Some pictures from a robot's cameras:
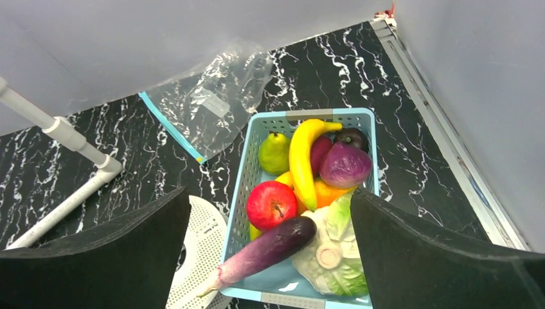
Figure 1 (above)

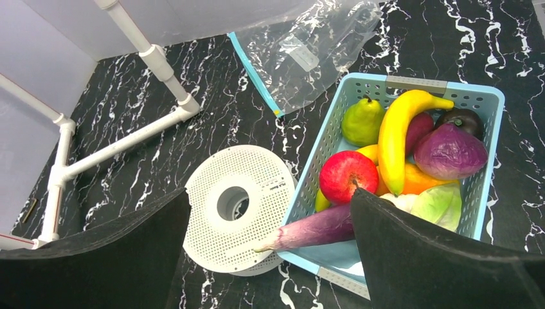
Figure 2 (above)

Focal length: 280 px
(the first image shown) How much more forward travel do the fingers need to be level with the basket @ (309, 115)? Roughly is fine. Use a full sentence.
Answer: Ignoring sideways offset, the basket @ (309, 115) is ahead of the fingertips along the tool axis by 27 centimeters.
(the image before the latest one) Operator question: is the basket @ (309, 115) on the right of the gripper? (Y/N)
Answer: Y
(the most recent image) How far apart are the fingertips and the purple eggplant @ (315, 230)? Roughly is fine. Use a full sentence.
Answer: The gap between the jaw tips and the purple eggplant @ (315, 230) is about 19 centimeters.
